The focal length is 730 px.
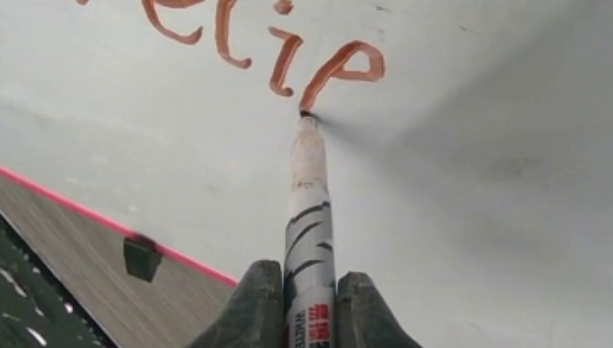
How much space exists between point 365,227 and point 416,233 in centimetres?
1.8

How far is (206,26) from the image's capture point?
0.566 feet

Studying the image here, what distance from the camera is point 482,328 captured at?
254 millimetres

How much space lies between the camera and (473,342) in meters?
0.269

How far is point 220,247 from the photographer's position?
1.002ft

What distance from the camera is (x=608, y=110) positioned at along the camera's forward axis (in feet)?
0.444

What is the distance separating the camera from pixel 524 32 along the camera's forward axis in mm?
129

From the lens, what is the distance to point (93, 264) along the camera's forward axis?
1.287 ft

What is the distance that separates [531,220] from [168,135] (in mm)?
117

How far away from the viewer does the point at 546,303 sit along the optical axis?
21.7 cm

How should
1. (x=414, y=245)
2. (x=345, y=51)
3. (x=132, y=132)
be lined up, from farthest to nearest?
1. (x=132, y=132)
2. (x=414, y=245)
3. (x=345, y=51)

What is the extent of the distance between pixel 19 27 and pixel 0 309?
24.8 centimetres

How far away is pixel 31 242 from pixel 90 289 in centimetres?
4.1

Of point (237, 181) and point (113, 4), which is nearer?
point (113, 4)

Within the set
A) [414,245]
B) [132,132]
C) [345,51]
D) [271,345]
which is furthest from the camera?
[132,132]

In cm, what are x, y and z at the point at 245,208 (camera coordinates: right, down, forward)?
(-2.1, 1.2, 25.9)

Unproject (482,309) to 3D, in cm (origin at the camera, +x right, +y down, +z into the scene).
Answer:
(5.9, 4.5, 24.1)

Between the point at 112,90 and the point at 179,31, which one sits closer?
the point at 179,31

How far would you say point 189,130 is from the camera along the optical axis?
225 mm

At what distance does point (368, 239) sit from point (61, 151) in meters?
0.136

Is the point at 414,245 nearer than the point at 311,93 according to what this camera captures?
No

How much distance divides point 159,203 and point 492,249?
144 mm

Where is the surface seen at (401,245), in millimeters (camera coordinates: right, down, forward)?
(30, 22, 227)
